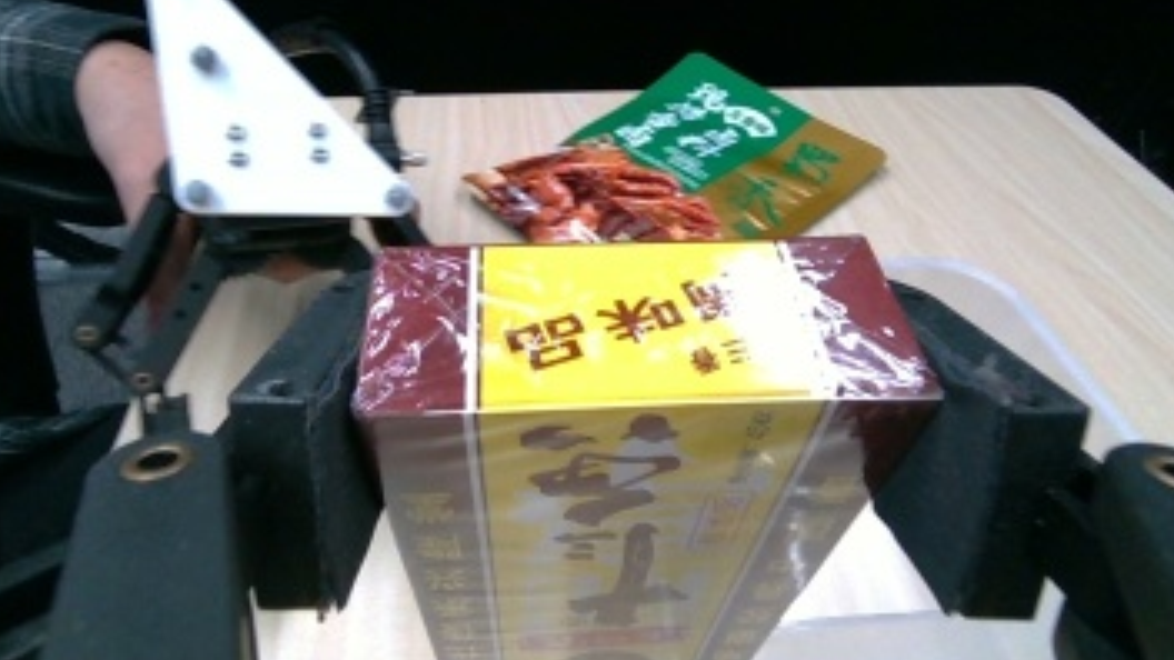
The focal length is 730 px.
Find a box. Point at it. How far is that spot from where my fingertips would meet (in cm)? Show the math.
Where the fingertips would meet: at (603, 305), depth: about 11.2 cm
Box: at (648, 405), depth: about 7.0 cm
Ahead = object depth - fingertip depth = 7.0 - 11.2 = -4.2 cm
Right of the fingertips: about 0.1 cm
Down from the fingertips: about 0.7 cm
Total distance = sqrt(ahead^2 + right^2 + down^2) = sqrt((-4.2)^2 + 0.1^2 + 0.7^2) = 4.3 cm
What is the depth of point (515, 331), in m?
0.075
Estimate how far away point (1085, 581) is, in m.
0.063
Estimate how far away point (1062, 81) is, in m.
1.069
